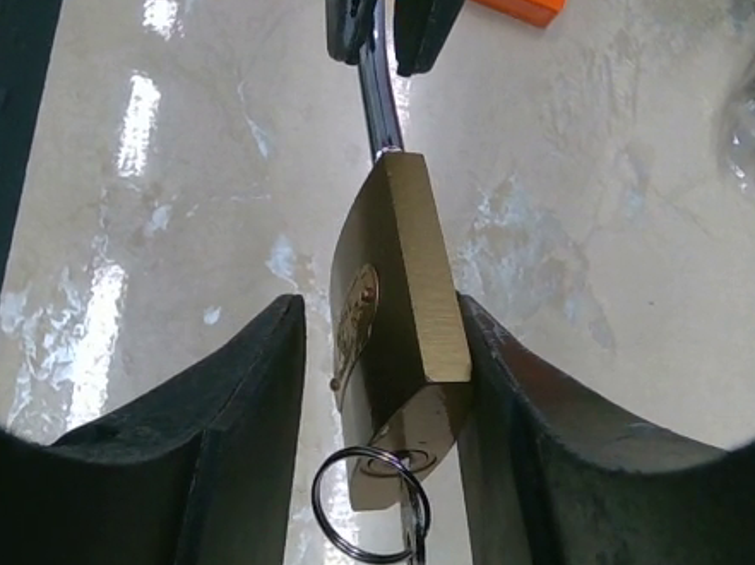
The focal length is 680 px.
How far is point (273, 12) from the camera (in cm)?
39.0
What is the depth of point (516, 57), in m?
0.41
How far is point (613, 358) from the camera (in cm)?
39.1
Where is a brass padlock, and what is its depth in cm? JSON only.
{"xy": [399, 387], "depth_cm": 11.4}
